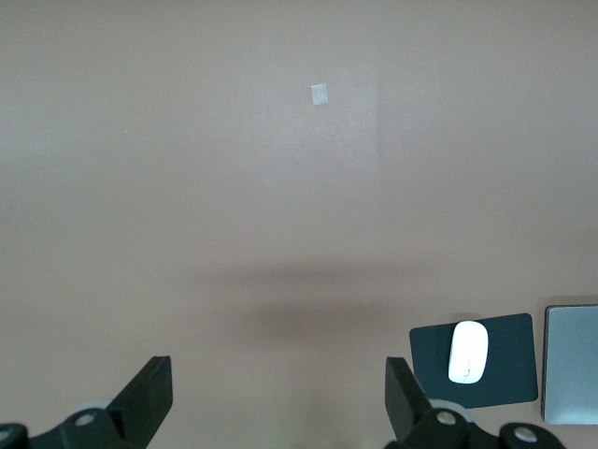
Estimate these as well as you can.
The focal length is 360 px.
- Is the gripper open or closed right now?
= It's open, with a wide gap between the two fingers.
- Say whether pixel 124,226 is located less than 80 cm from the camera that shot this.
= Yes.
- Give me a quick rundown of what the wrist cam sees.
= Two black gripper fingers reach in from the bottom edge over a mostly bare, beige-grey surface. At the lower right there's a white mouse on a dark pad, with a flat grey item beside it that's cut off by the frame. A small pale square patch sits on the surface near the top.
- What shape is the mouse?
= It's an elongated oval with rounded ends.
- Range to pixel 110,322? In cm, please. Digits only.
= 65.3
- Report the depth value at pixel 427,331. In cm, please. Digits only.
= 62.0
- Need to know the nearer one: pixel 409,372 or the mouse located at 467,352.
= pixel 409,372
